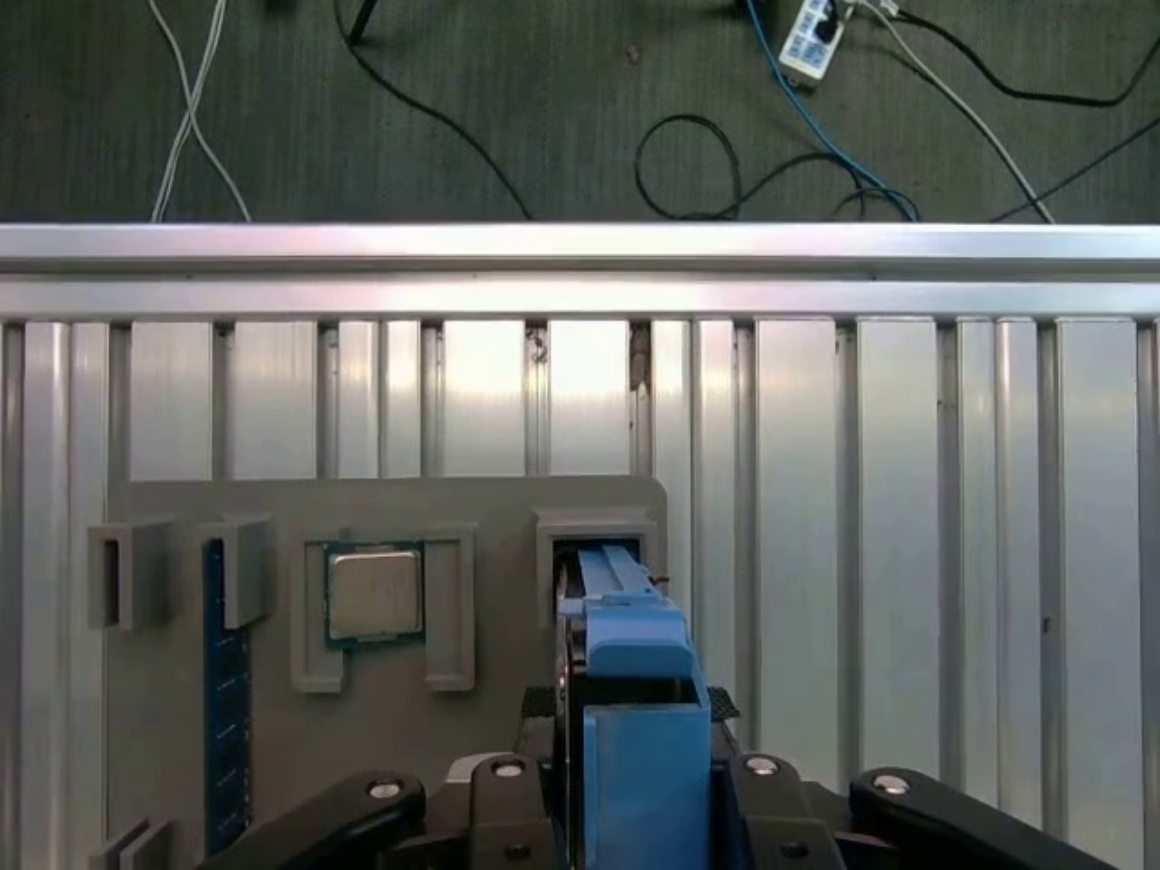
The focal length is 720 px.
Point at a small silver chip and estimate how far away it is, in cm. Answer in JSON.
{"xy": [372, 591], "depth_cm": 25.6}
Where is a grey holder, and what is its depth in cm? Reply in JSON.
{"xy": [162, 780], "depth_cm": 26.3}
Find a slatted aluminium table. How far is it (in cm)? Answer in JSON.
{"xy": [905, 546], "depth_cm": 27.8}
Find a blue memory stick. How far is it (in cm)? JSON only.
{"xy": [223, 707], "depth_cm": 24.6}
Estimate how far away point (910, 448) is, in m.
0.279
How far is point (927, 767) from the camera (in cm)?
27.6
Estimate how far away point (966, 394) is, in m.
0.280
